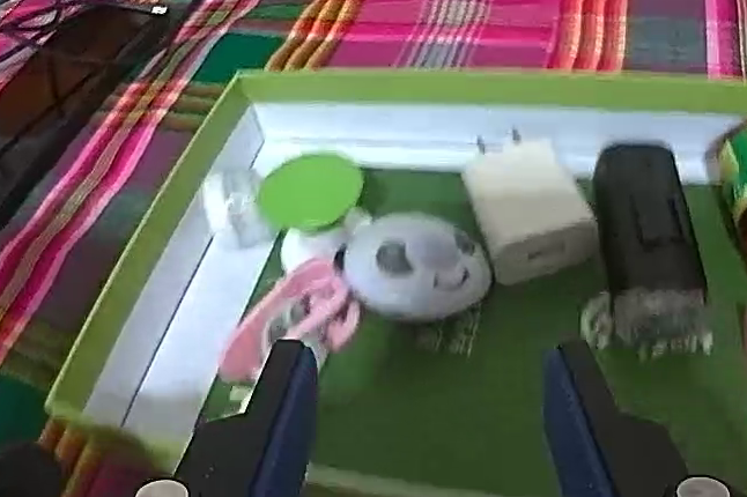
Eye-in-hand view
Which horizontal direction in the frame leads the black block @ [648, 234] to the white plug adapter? left
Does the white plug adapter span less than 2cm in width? No.
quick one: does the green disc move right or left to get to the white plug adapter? right
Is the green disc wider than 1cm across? Yes.
